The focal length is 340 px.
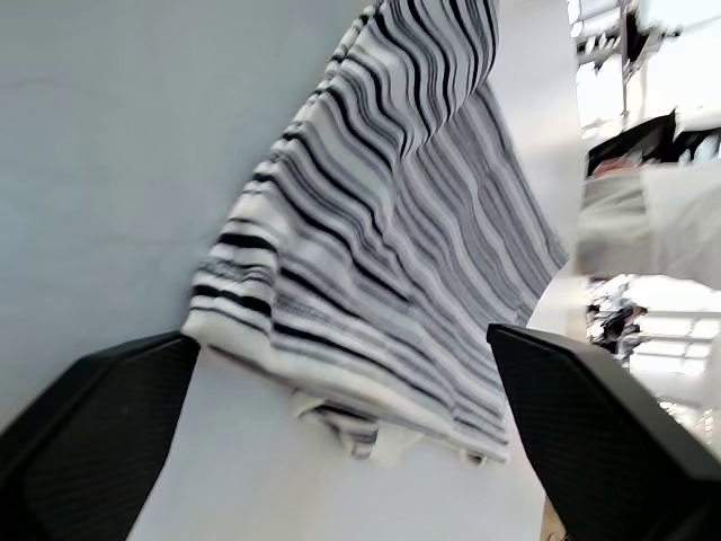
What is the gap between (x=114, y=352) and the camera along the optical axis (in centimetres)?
6.9

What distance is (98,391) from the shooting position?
2.42 inches

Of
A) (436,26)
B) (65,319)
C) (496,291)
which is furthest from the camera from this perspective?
(496,291)

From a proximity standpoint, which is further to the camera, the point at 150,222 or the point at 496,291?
the point at 496,291

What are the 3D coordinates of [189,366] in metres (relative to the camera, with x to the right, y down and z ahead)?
(-0.044, 0.019, 0.091)

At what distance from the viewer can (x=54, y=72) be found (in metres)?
0.080

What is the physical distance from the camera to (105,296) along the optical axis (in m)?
0.089

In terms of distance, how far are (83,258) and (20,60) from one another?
1.83 inches

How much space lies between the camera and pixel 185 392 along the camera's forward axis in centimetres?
8.6

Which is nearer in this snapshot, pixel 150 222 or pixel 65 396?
pixel 65 396

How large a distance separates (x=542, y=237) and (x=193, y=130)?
0.963ft

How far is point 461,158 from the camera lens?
213 millimetres

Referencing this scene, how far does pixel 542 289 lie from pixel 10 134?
1.138 ft

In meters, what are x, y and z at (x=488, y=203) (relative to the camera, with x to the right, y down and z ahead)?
(0.093, -0.065, 0.244)

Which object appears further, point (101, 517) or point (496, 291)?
point (496, 291)

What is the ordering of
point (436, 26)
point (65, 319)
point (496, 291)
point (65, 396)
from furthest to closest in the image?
1. point (496, 291)
2. point (436, 26)
3. point (65, 319)
4. point (65, 396)

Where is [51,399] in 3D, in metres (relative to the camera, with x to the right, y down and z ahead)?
(-0.053, 0.018, 0.058)

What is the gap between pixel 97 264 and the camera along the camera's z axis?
0.088 meters

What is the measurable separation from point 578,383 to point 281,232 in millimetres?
91

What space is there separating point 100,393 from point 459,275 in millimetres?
195

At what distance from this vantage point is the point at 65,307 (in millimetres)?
84

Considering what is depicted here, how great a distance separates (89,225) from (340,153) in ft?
0.276

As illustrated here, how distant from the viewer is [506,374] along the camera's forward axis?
0.092m
